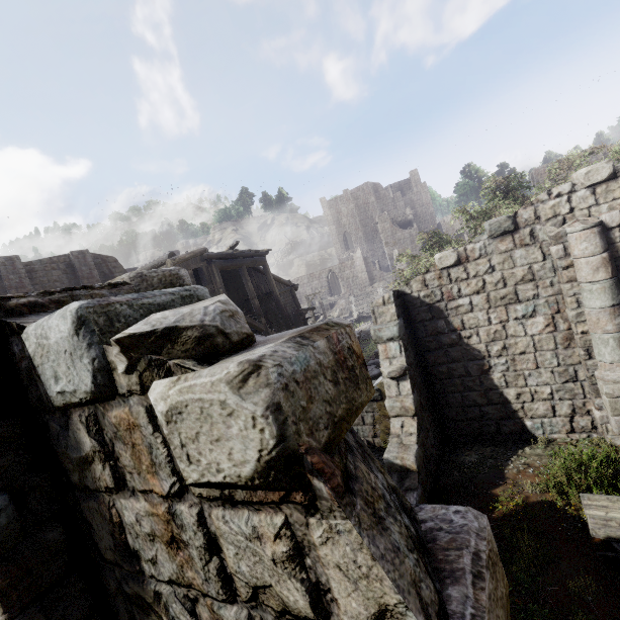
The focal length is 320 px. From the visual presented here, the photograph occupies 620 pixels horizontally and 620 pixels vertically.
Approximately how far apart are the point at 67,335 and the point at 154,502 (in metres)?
0.86

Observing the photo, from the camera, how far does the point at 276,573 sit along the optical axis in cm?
121

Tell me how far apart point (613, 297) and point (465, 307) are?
315 cm

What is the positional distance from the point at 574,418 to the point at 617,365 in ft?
6.49

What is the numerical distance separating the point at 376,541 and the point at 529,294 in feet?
31.0

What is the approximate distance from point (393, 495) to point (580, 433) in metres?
10.3

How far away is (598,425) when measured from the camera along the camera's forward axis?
8.45 meters

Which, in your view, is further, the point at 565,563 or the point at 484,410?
the point at 484,410

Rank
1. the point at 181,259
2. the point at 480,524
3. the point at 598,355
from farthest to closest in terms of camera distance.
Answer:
the point at 181,259, the point at 598,355, the point at 480,524

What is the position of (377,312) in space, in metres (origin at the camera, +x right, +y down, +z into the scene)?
(2.01, 0.06, 9.56)

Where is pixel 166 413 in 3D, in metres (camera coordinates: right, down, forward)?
(-0.54, 0.39, 1.24)

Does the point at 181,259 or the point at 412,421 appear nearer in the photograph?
the point at 412,421

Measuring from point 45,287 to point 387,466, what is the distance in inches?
1074

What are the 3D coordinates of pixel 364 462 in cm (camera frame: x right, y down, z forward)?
(24, 67, 143)

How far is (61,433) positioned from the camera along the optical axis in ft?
5.96

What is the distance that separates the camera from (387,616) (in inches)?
39.5

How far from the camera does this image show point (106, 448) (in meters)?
1.61

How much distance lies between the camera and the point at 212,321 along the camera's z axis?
53.5 inches

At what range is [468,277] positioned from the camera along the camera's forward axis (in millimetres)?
9140

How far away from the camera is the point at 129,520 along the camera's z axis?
1.65m

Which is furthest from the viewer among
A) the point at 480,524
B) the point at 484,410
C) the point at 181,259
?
the point at 181,259

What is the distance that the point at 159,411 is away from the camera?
1252mm

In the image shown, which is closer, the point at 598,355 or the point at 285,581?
the point at 285,581
